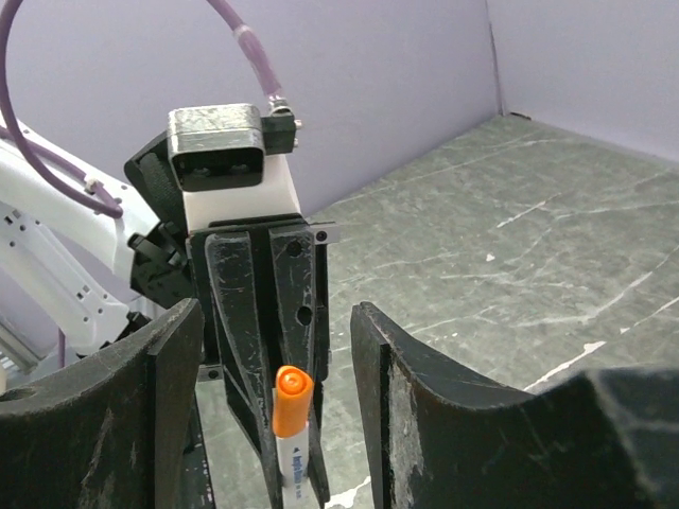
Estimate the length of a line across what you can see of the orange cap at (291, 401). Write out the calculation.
Real span ≈ 1.2 cm
Opposite edges: (275, 400), (310, 403)
Apparent span = √((310 − 275)² + (403 − 400)²) = 35 px
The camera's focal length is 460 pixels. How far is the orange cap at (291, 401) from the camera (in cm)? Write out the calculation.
Depth = focal length × real span ÷ apparent span = 460 × 1.2 ÷ 35 = 15.8 cm
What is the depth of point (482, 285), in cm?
57.8
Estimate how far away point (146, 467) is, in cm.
8.8
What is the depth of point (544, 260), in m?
0.571
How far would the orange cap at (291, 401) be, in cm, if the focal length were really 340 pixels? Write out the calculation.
Depth = focal length × real span ÷ apparent span = 340 × 1.2 ÷ 35 = 11.7 cm
